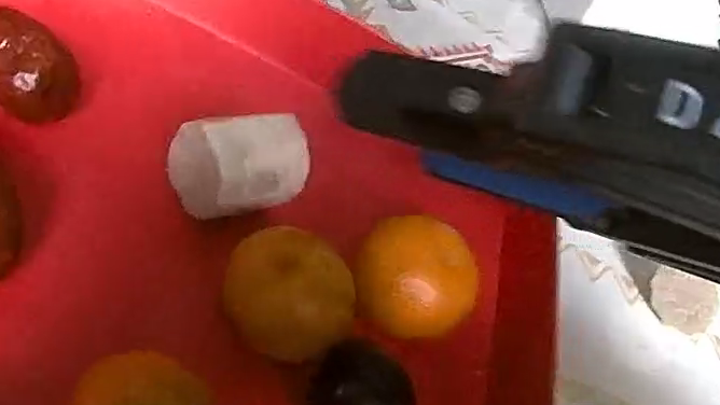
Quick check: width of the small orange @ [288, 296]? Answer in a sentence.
That'd be about 0.030 metres.
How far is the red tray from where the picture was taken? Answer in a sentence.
I'd say 0.231 metres.
